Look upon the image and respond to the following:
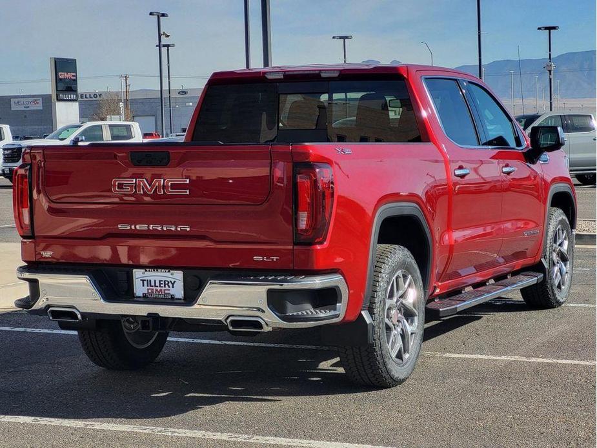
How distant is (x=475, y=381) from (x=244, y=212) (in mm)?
1957

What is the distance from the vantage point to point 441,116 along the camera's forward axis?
6.73m

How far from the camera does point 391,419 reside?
508 centimetres

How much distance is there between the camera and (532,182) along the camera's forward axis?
7680 millimetres

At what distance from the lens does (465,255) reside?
6.66 m

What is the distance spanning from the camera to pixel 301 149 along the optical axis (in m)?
4.87

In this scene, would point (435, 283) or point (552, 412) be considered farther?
point (435, 283)

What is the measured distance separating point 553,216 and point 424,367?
8.59ft

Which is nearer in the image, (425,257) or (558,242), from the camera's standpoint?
(425,257)

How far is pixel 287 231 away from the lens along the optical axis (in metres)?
4.90

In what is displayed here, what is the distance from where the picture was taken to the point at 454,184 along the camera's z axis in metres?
6.34

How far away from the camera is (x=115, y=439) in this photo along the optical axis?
4.80 m

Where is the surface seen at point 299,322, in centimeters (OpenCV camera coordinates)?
(1, 51, 493)

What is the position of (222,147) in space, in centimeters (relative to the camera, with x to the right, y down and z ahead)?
(-40, -40, 500)

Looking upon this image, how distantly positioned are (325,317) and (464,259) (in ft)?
6.49

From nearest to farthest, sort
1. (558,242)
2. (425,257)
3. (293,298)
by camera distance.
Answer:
(293,298)
(425,257)
(558,242)

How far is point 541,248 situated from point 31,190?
4.45 metres

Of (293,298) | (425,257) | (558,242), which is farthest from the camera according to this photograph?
(558,242)

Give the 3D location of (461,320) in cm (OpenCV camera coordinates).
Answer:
(139, 82, 806)

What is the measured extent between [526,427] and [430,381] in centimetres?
106

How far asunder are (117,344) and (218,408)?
117cm

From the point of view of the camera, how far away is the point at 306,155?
16.0 feet
